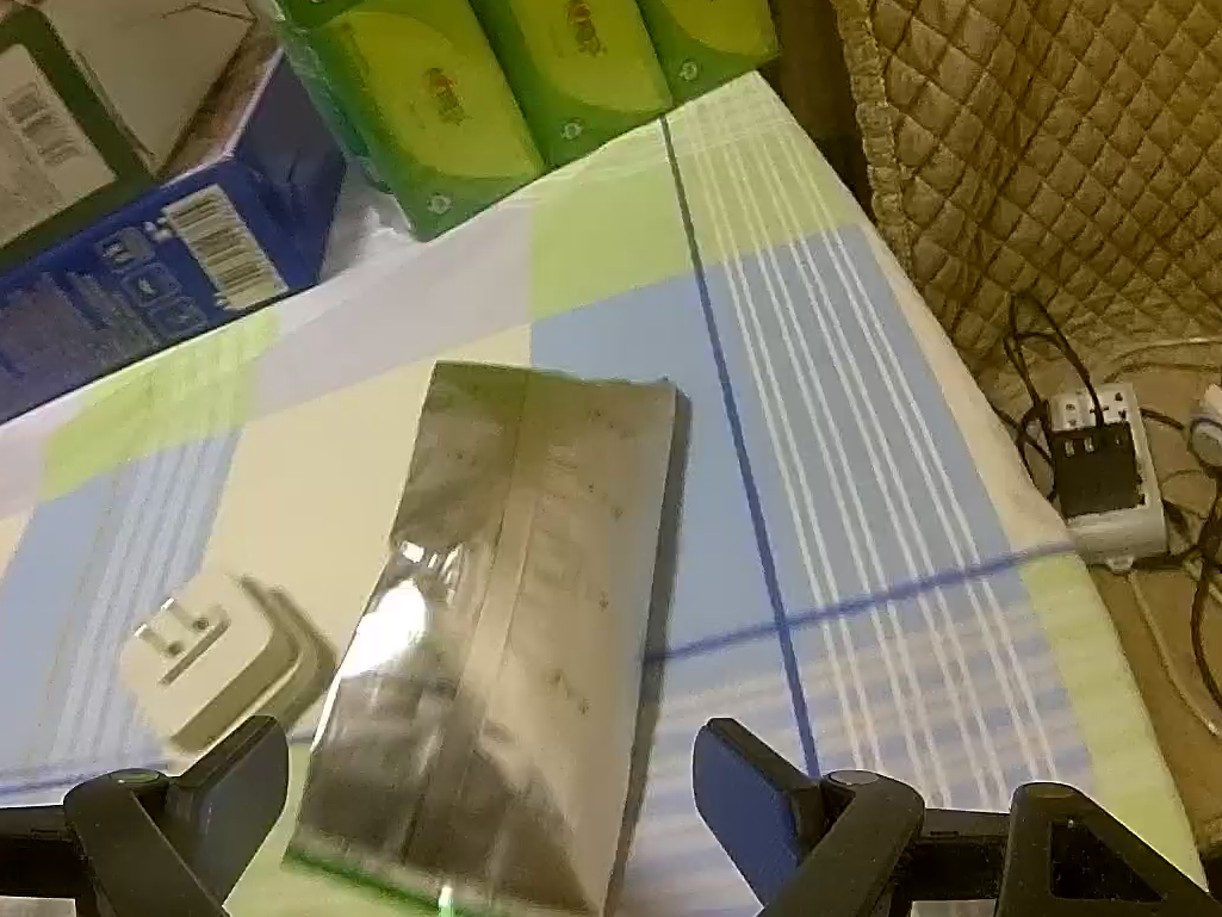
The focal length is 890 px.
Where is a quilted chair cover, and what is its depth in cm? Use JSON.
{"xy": [1055, 5], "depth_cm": 42.0}
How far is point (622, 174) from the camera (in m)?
0.417
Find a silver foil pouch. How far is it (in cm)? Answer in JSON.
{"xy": [514, 638], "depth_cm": 22.8}
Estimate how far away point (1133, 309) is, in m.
0.573
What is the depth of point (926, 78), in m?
0.457
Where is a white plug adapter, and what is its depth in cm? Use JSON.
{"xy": [216, 656], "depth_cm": 28.2}
